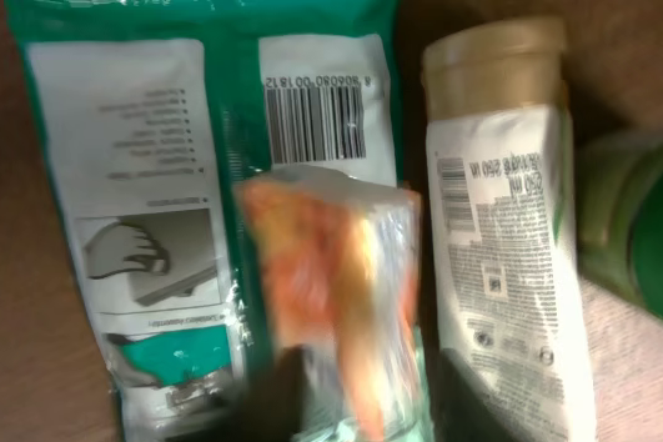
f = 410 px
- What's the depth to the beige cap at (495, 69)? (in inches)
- 4.8 inches.
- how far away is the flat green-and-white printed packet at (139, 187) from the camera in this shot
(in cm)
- 15.2 centimetres.
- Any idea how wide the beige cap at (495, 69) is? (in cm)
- 2.6 centimetres.
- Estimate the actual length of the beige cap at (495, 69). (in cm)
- 4.3 centimetres.
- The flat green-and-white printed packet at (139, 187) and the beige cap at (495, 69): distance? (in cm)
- 13.2 centimetres.
